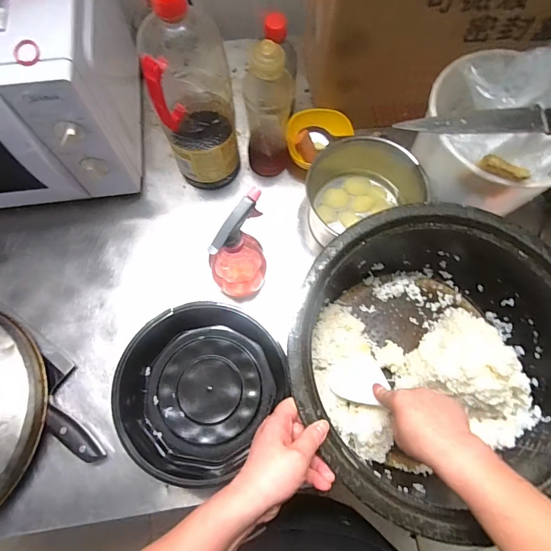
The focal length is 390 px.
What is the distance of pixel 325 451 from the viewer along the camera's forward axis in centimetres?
39.4

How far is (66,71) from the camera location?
420 millimetres

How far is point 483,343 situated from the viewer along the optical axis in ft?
1.654

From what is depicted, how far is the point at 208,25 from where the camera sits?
74.3cm

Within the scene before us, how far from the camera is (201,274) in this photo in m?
0.653

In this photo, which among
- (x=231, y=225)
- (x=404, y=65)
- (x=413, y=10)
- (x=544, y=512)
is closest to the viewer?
(x=544, y=512)

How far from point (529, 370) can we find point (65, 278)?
2.257ft

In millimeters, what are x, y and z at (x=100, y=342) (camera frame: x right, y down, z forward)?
(-262, 100, 581)

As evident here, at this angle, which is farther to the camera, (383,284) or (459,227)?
(383,284)

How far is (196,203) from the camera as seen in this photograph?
664mm

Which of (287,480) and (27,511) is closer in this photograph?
(287,480)

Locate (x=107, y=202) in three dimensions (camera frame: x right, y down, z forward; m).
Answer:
(-0.278, -0.120, 0.644)

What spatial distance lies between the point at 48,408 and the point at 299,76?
685 mm

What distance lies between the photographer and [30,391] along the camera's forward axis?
52.1cm

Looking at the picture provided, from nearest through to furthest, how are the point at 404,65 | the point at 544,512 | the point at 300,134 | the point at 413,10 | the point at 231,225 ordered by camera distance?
the point at 544,512 → the point at 231,225 → the point at 413,10 → the point at 404,65 → the point at 300,134

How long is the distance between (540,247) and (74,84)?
1.855ft

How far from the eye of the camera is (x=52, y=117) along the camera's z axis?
461 millimetres

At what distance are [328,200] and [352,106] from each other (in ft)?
0.533

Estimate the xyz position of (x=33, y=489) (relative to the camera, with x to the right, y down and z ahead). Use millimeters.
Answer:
(-324, 286, 521)

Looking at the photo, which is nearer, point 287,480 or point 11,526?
point 287,480

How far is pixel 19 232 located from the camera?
63.3cm

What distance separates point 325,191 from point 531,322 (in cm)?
35.3

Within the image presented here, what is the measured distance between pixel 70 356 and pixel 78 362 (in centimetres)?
1.5
